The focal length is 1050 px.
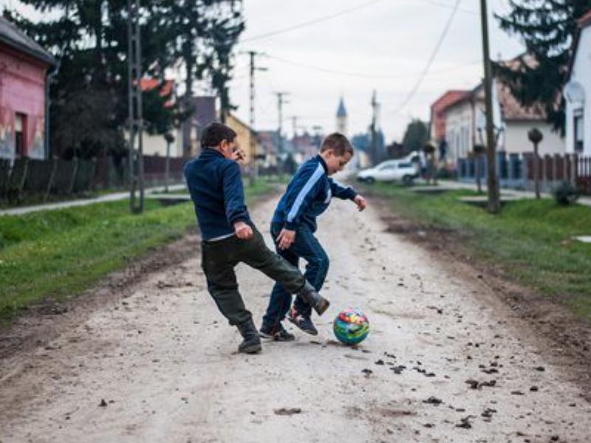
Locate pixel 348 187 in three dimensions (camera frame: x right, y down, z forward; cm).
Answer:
(44, -28, 871)

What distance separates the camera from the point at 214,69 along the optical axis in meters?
58.1

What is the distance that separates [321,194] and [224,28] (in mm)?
50922

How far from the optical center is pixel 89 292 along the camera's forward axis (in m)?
11.7

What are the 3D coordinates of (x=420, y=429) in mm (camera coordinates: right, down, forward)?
(668, 1109, 5595)

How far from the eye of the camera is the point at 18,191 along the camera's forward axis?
27.7 metres

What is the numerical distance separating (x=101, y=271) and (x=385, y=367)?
23.4 feet

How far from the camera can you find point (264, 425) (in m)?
5.58

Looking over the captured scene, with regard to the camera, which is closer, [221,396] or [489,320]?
[221,396]

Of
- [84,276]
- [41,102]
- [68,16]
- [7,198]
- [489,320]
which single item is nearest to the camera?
[489,320]

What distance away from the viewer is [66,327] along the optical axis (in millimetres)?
9199

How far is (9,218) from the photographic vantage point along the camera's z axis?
68.9ft

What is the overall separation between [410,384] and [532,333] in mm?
2558

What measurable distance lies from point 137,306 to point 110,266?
13.1 ft

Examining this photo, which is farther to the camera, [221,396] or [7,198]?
[7,198]

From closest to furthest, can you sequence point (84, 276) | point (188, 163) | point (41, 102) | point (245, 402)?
point (245, 402) → point (188, 163) → point (84, 276) → point (41, 102)

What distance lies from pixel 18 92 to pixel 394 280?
80.0 feet

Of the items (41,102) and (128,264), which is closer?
(128,264)

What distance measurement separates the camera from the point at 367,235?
2074 centimetres

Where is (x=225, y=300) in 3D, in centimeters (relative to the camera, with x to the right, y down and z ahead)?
(-53, 59, 796)

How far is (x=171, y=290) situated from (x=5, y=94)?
2277 cm

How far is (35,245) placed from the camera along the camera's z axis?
57.1 feet

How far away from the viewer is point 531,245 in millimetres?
17670
